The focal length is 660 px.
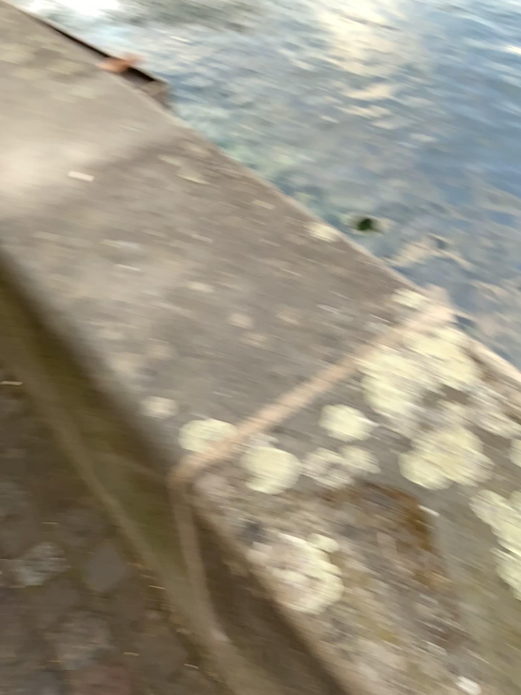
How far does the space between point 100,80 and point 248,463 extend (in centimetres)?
100

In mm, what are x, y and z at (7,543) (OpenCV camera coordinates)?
(-551, 427, 1427)

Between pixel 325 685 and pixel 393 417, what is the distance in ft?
0.97

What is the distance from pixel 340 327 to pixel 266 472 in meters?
0.24

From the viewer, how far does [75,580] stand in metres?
1.36

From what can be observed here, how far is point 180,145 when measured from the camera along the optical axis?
1.21 m

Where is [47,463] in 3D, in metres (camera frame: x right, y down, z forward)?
(-0.51, 0.27, 1.56)

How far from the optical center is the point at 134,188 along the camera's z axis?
111cm

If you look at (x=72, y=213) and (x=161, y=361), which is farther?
(x=72, y=213)

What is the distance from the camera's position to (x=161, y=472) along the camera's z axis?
0.76 metres

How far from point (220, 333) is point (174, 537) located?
0.29m

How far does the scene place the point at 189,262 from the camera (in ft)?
3.20

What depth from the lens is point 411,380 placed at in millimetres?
807

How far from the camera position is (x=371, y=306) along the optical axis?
89 cm

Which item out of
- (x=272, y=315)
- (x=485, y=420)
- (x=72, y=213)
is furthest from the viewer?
(x=72, y=213)

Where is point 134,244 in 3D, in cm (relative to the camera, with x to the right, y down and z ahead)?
(-19, -16, 101)

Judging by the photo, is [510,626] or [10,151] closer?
[510,626]

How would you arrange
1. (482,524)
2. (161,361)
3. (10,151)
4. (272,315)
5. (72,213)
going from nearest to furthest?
(482,524), (161,361), (272,315), (72,213), (10,151)

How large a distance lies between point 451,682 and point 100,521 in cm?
102

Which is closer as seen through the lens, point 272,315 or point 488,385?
point 488,385

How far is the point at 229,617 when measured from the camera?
884 mm

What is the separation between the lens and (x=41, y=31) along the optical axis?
1564mm

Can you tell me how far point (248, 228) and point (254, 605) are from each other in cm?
56
